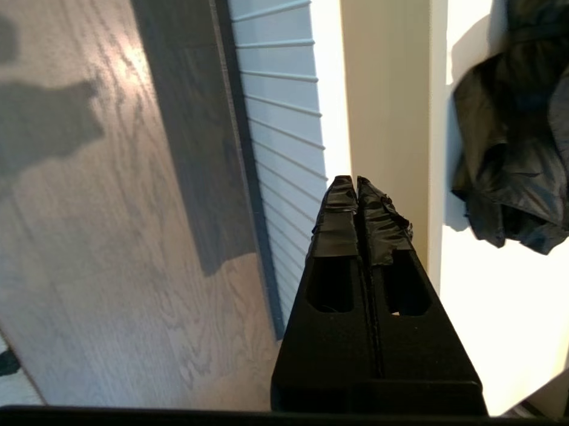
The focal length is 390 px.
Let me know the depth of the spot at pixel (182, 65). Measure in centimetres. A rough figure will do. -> 59
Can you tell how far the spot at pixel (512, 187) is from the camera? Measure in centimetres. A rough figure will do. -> 25
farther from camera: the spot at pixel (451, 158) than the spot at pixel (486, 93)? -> Yes
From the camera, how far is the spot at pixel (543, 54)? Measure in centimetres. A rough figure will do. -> 24
